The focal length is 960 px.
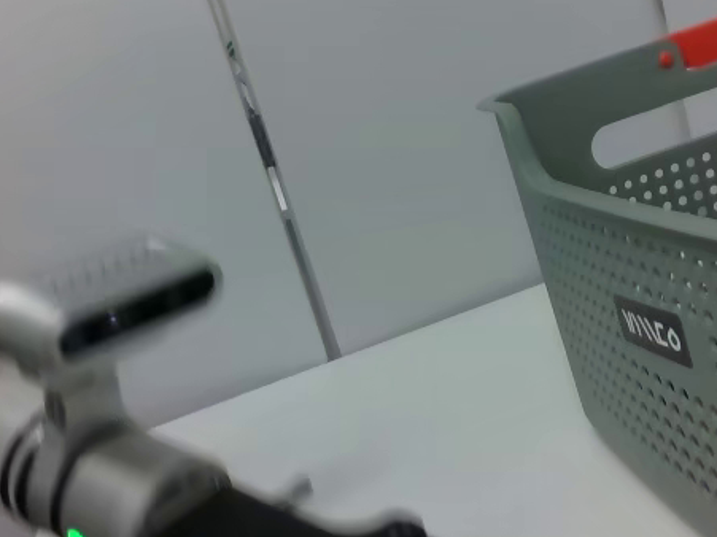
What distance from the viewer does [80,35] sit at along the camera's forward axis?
2.378 feet

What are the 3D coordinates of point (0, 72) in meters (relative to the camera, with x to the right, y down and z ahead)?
(-0.267, -0.147, 0.723)

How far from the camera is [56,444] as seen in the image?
40.1 centimetres

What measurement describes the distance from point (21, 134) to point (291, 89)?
20.9 centimetres

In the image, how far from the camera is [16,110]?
0.732 m

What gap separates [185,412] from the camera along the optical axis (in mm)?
807

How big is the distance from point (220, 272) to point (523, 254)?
26.0 centimetres

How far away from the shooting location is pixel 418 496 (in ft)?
1.785

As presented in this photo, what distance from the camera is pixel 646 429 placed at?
440 mm

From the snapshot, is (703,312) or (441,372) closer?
(703,312)

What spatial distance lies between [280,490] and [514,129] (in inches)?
10.93

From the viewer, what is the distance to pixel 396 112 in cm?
78.2

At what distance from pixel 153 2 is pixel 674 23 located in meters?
0.430

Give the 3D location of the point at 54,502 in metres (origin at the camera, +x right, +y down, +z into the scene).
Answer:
(-0.122, 0.094, 0.397)

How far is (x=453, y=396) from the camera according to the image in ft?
2.166

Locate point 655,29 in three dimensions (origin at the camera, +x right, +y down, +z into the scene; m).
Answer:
(0.252, -0.203, 0.810)

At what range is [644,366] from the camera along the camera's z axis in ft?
1.355

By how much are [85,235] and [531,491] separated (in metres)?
0.422

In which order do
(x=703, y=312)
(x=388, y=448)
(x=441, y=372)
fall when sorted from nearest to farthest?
(x=703, y=312)
(x=388, y=448)
(x=441, y=372)

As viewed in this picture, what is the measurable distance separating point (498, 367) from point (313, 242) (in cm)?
20.0

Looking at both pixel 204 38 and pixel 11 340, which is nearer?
pixel 11 340

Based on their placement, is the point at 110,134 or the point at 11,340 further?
the point at 110,134

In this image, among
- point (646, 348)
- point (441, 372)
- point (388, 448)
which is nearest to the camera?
point (646, 348)
